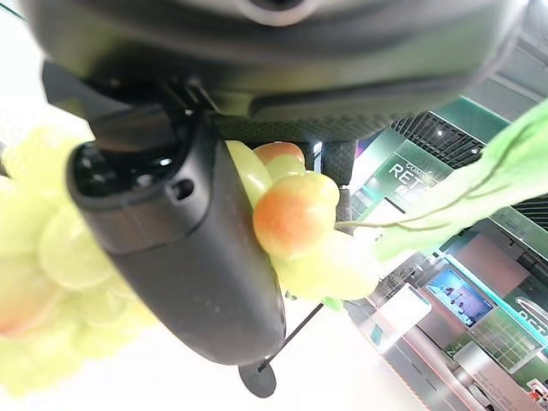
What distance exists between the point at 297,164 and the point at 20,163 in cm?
9.1

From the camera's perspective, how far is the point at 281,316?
0.090m

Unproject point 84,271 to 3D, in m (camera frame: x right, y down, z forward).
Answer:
(-0.050, 0.016, 0.067)

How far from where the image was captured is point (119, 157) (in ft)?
0.187

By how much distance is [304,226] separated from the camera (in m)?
0.063

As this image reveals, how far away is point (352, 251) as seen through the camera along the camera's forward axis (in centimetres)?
7.8

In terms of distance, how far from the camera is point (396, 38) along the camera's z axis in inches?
1.63

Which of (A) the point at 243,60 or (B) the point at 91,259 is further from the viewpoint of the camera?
(B) the point at 91,259

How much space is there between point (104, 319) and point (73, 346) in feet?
0.058

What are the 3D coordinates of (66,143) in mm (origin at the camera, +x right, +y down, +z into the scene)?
(-67, -22, 82)

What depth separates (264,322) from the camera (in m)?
0.081

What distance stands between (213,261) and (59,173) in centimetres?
5.9

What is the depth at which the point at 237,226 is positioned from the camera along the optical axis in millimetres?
65

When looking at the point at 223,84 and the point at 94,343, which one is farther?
the point at 94,343

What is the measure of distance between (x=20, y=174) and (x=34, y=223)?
21mm

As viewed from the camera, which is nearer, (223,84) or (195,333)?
(223,84)

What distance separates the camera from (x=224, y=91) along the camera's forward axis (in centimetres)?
5.2
